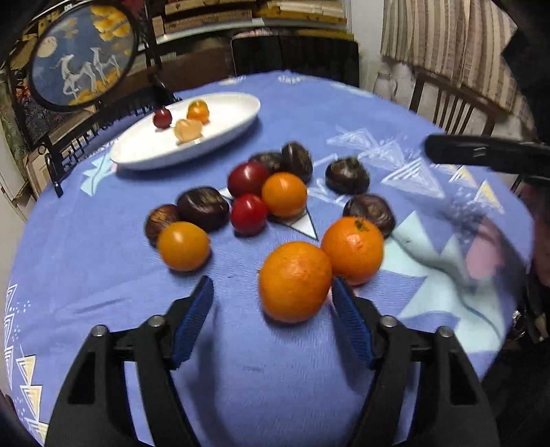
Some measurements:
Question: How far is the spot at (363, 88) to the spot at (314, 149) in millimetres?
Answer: 1619mm

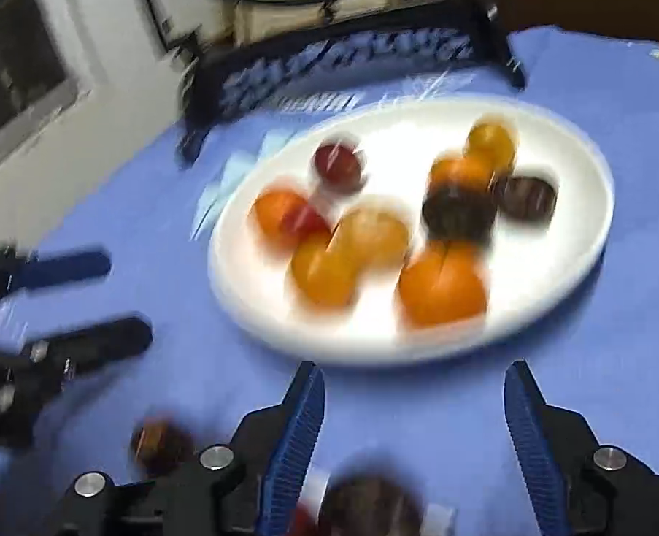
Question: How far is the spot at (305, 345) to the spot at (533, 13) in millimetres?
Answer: 1147mm

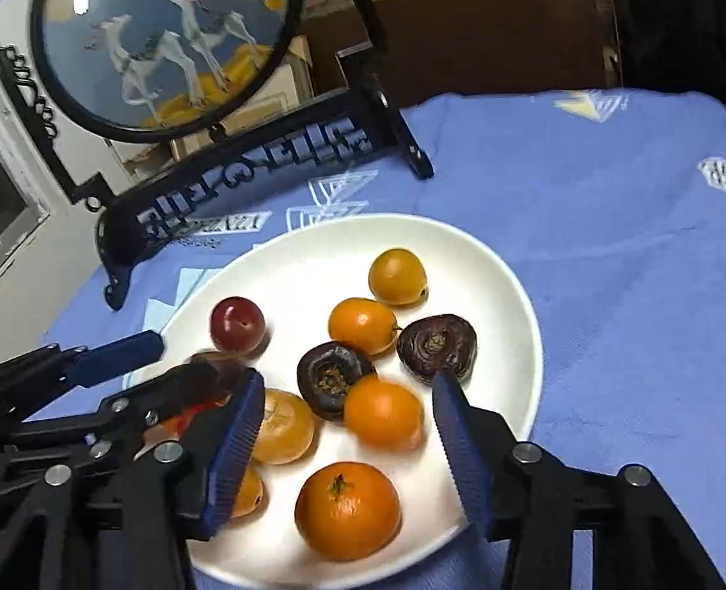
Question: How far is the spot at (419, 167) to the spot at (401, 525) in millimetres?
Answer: 323mm

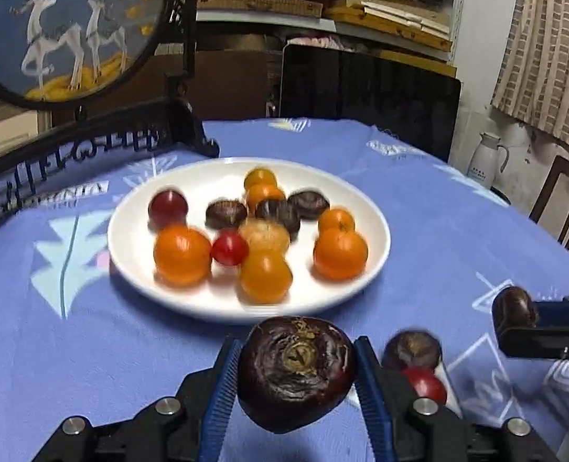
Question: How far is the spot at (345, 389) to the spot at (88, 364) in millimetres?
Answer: 178mm

